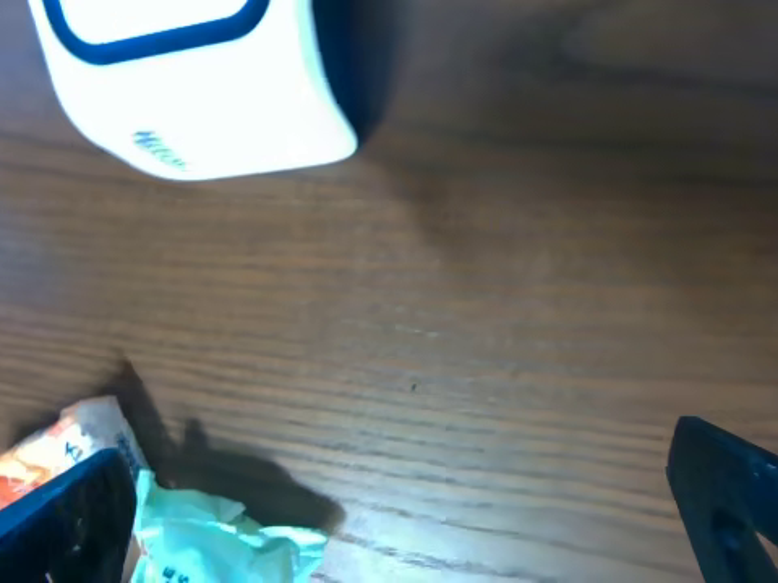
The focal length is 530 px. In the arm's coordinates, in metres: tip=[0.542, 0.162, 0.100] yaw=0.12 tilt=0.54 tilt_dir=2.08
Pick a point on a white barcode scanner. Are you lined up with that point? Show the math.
White barcode scanner: at (192, 88)
Where the gripper would land: (447, 400)
Offset right in the picture: about -0.067 m
Offset up in the picture: about 0.098 m
Picture right, in the arm's axes = (cos(yaw), sin(yaw)) = (cos(0.12), sin(0.12)) = (0.993, 0.120)
Picture up, in the arm's axes = (-sin(yaw), cos(yaw)) = (-0.120, 0.993)
Move = offset right * picture right + offset up * picture up = -0.067 * (0.993, 0.120) + 0.098 * (-0.120, 0.993) = (-0.078, 0.089) m
Goal = tip + move = (0.542, 0.162) + (-0.078, 0.089) = (0.464, 0.251) m
Distance to move = sqrt((-0.078)^2 + 0.089^2) = 0.118 m
Lined up (within 0.02 m)? 0.118 >= 0.02, so no
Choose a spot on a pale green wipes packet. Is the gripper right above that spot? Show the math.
Pale green wipes packet: at (206, 544)
Where the gripper would land: (447, 400)
Offset right in the picture: about -0.083 m
Offset up in the picture: about -0.050 m
Picture right, in the arm's axes = (cos(yaw), sin(yaw)) = (cos(0.12), sin(0.12)) = (0.993, 0.120)
Picture up, in the arm's axes = (-sin(yaw), cos(yaw)) = (-0.120, 0.993)
Move = offset right * picture right + offset up * picture up = -0.083 * (0.993, 0.120) + (-0.050) * (-0.120, 0.993) = (-0.076, -0.060) m
Goal = tip + move = (0.542, 0.162) + (-0.076, -0.060) = (0.466, 0.102) m
Distance to move = sqrt((-0.076)^2 + (-0.060)^2) = 0.097 m
Lined up (within 0.02 m)? 0.097 >= 0.02, so no
